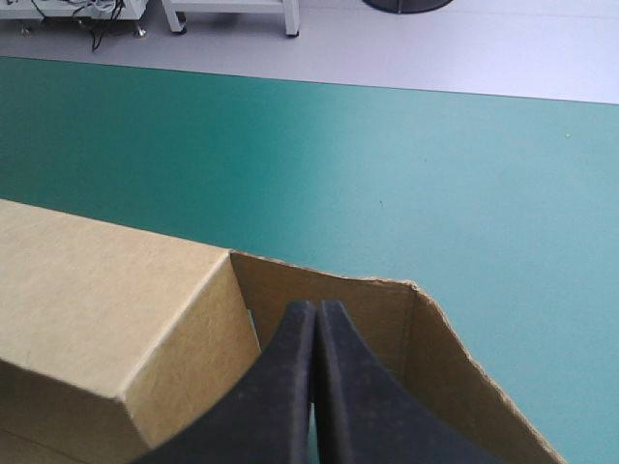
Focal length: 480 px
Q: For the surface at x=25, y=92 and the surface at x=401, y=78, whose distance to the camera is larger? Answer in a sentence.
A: The surface at x=401, y=78 is the more distant one.
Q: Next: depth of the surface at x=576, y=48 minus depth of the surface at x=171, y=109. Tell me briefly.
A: Looks like 144.9 cm.
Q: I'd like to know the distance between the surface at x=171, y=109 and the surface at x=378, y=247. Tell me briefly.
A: approx 40.9 cm
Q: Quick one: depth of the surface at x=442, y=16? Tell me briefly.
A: About 246.8 cm.
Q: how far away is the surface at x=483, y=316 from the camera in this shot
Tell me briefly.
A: Roughly 46.8 cm.
